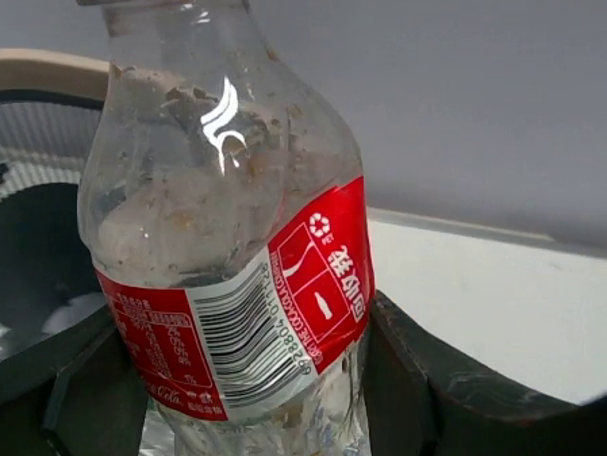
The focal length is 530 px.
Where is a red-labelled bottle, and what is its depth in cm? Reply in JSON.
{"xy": [223, 206], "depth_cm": 9.8}
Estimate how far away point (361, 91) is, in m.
0.49
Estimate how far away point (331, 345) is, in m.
0.11
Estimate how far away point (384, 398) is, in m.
0.11
